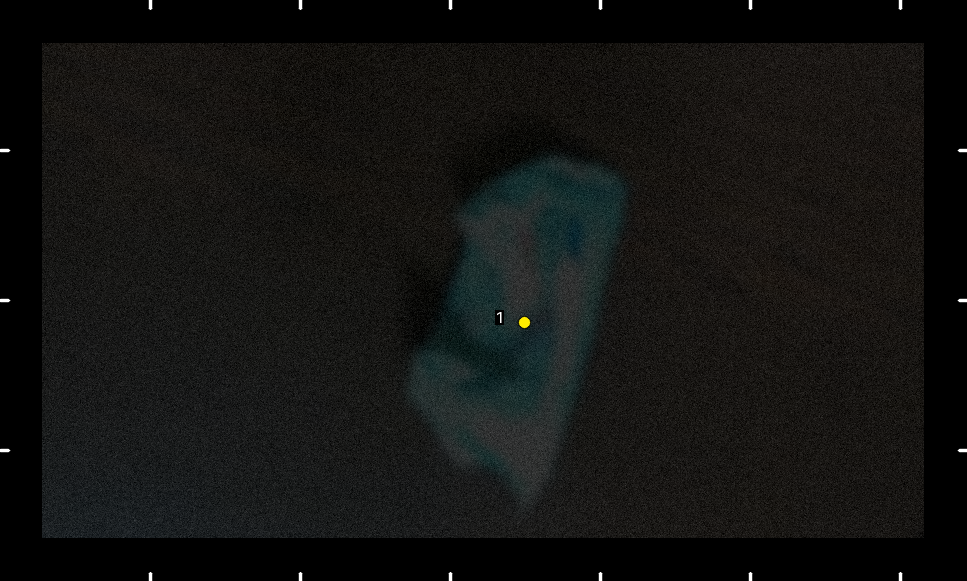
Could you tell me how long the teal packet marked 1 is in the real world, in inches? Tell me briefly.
Maybe 4.4 inches.
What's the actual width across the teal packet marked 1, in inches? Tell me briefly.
Just about 2.1 inches.
